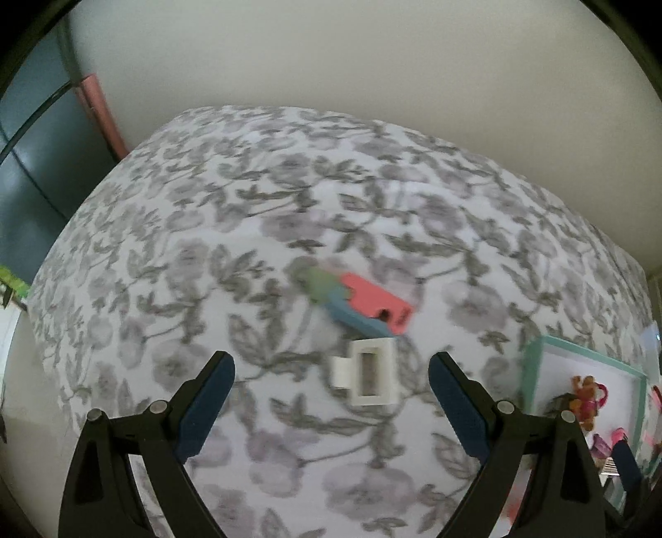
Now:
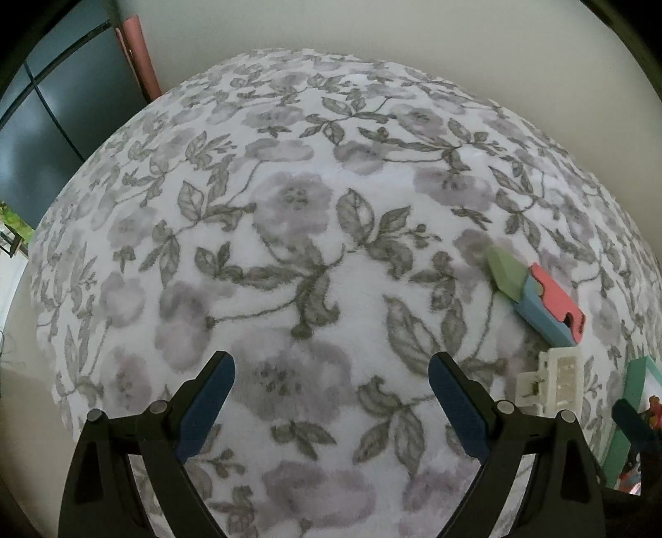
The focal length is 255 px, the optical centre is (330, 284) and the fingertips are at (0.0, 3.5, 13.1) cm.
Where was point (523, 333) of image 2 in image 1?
[341, 330]
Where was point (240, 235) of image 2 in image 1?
[159, 285]
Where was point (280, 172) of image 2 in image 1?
[181, 239]
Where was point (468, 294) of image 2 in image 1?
[290, 305]
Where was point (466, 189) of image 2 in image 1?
[302, 224]
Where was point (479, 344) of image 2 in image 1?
[295, 341]
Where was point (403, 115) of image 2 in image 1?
[275, 167]
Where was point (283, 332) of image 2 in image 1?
[177, 341]
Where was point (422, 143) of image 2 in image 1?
[281, 191]
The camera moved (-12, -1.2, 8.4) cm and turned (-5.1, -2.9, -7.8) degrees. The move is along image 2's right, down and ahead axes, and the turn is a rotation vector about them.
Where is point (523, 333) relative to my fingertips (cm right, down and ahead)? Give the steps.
Same point in image 1: (341, 330)
Lens distortion: too large to triangulate
Estimated depth ≈ 13.9 cm
Right of the camera ≈ 13.6 cm
Down from the camera ≈ 3.4 cm
Offset = (right, down, depth) - fingertips = (13.6, 3.4, 13.9) - (0.0, 3.5, 13.1) = (13.6, -0.1, 0.8) cm
Between the fingers? no
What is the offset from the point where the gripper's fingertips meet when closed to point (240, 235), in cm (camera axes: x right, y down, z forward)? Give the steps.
Same point in image 1: (159, 285)
Lens distortion: too large to triangulate
Estimated depth ≈ 17.6 cm
Right of the camera ≈ -6.5 cm
Down from the camera ≈ -3.6 cm
Offset = (right, down, depth) - fingertips = (-6.5, -3.6, 17.6) - (0.0, 3.5, 13.1) = (-6.5, -7.1, 4.5) cm
Between the fingers? no
